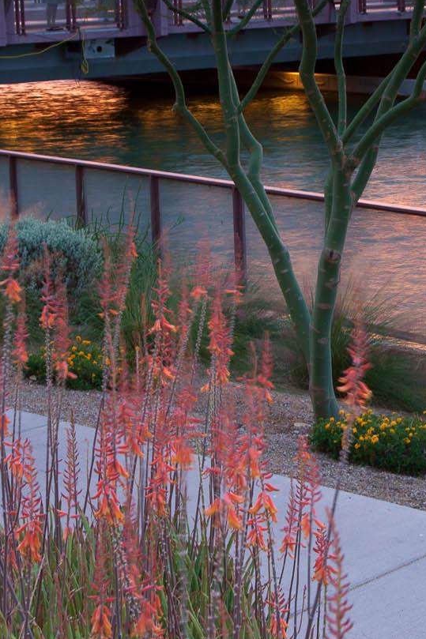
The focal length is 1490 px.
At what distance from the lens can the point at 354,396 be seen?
310 cm

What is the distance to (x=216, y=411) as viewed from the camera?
3.95m

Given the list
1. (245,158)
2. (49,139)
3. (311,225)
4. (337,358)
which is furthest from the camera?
(49,139)

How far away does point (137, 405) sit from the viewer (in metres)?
4.16

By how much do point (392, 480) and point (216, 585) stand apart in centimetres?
382

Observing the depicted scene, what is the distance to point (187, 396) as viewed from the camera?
365 centimetres

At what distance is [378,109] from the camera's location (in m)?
9.44

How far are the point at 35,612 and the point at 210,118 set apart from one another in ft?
118

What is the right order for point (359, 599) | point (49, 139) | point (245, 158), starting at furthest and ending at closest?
point (49, 139)
point (245, 158)
point (359, 599)

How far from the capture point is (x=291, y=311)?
10.2 m

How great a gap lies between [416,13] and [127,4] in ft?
89.4

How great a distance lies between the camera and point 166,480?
13.2 ft

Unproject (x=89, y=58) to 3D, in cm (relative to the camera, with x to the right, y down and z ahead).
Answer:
(-293, -622, 3533)

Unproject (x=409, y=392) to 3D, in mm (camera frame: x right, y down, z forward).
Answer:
(1358, 501, 10272)

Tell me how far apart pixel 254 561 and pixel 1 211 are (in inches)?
448

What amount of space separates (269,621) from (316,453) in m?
4.51

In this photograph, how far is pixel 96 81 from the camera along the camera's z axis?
46.3 metres

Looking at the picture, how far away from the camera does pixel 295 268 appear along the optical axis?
12396mm

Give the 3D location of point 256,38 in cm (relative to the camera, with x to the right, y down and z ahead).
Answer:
(104, -681, 3575)

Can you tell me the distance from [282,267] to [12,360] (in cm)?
201

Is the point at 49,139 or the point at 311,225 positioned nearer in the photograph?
the point at 311,225

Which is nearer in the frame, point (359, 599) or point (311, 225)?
point (359, 599)

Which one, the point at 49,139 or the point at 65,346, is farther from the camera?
the point at 49,139
